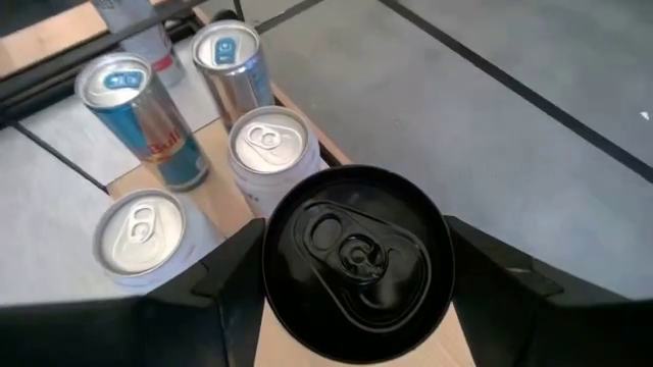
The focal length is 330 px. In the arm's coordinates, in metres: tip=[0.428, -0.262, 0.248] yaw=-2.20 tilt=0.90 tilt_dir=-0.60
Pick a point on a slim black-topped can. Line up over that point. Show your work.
Slim black-topped can: pixel (357, 259)
Where the gripper would land: (357, 239)
Offset right in the picture ~ -0.001 m
Offset up in the picture ~ -0.012 m
Picture right, in the arm's axes = (cos(yaw), sin(yaw)) = (cos(-2.20), sin(-2.20)) = (-0.589, -0.808)
Picture up, in the arm's axes = (-sin(yaw), cos(yaw)) = (0.808, -0.589)
Move = offset right * picture right + offset up * picture up = -0.001 * (-0.589, -0.808) + (-0.012) * (0.808, -0.589) = (-0.009, 0.008) m
Target = tip + move = (0.428, -0.262) + (-0.009, 0.008) = (0.419, -0.254) m
Distance to move = sqrt((-0.009)**2 + 0.008**2) = 0.012 m
Lined up before moving (within 0.02 m)? 0.012 < 0.02, so yes
